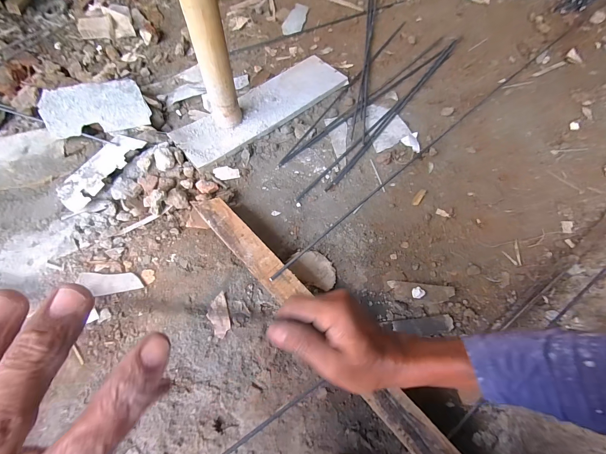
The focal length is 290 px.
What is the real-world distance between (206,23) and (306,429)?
0.759 meters

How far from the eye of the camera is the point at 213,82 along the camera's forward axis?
25.00 inches

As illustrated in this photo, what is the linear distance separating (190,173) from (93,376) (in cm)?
45.9

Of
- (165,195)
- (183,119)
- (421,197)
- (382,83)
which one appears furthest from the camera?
(382,83)

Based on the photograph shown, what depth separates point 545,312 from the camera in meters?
0.603

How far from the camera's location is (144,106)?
0.758m

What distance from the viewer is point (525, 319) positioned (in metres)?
0.609

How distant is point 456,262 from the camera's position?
2.196 feet

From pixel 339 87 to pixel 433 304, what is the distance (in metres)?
0.667

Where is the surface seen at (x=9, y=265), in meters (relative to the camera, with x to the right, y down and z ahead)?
(-0.601, 0.079, 0.573)

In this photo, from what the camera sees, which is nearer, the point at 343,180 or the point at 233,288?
the point at 233,288

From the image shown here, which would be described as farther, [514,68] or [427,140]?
[514,68]

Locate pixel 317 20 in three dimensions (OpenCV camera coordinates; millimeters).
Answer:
(48, -731, 1012)

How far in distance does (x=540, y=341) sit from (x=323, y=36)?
1.056 meters

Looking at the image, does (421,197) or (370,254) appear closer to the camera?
(370,254)

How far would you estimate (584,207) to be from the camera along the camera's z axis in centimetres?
73.1

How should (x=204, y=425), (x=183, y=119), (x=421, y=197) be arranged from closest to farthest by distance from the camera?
(x=204, y=425), (x=421, y=197), (x=183, y=119)

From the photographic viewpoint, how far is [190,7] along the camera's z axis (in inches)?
19.42

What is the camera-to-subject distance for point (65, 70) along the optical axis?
826mm

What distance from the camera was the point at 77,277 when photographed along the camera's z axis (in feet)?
1.880

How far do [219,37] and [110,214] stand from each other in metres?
0.443

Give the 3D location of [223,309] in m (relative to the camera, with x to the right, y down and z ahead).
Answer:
(-0.160, 0.165, 0.569)

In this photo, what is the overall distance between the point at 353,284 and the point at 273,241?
0.202m
